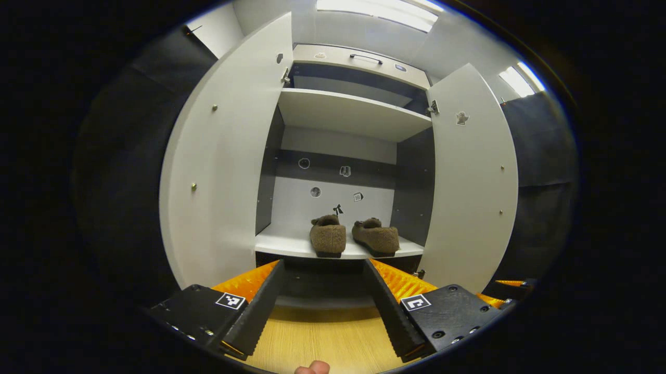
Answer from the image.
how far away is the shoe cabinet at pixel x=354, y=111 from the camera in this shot 17.5 in
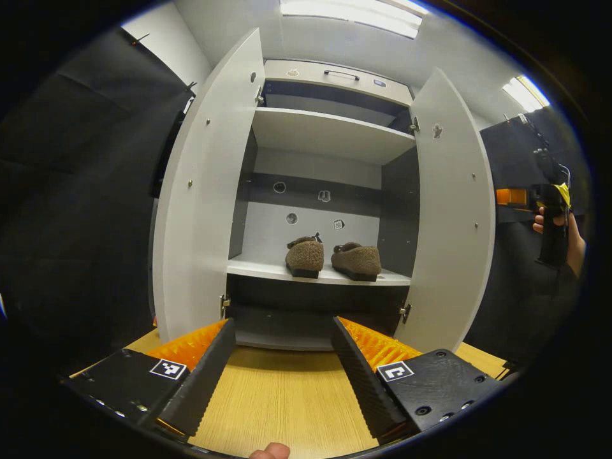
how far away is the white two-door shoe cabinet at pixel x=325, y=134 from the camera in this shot 21.1 in
